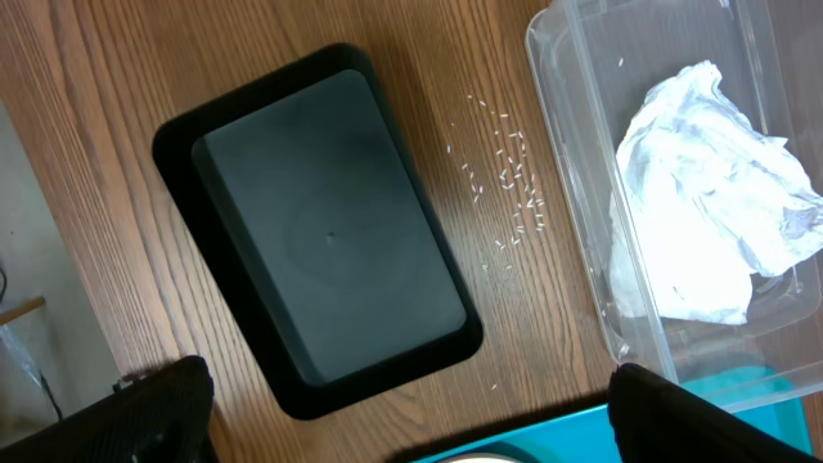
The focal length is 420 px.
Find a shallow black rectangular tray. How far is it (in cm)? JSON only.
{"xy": [315, 390], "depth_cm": 39.2}
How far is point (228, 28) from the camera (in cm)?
34.8
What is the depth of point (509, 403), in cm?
39.5
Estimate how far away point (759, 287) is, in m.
0.371
